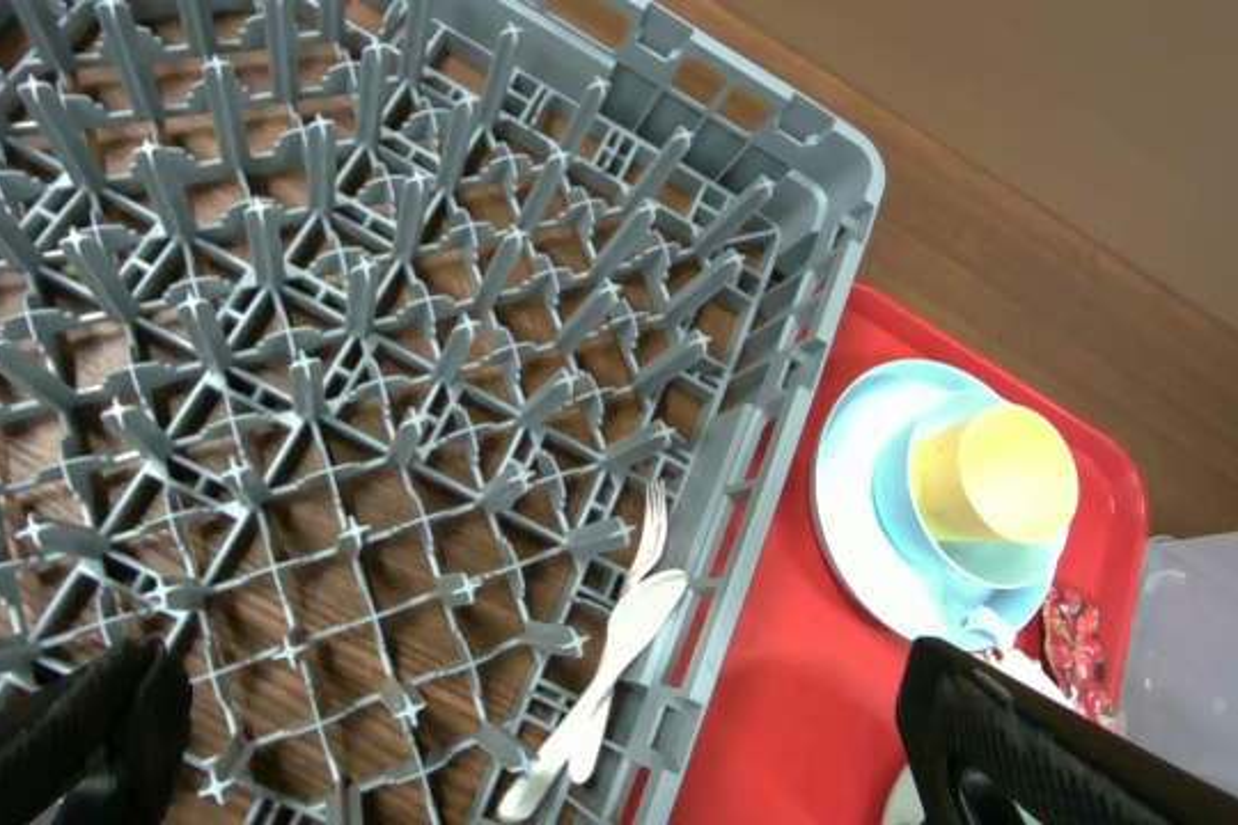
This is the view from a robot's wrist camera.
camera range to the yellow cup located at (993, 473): 39.2 centimeters
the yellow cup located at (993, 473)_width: 8.5 centimeters
